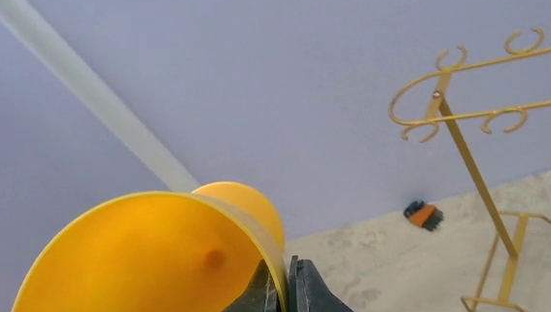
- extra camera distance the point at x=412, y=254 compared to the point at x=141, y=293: 553 mm
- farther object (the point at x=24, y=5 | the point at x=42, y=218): the point at x=42, y=218
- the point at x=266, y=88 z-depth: 722 mm
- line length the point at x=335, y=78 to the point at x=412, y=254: 326 mm
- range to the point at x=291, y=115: 744 mm
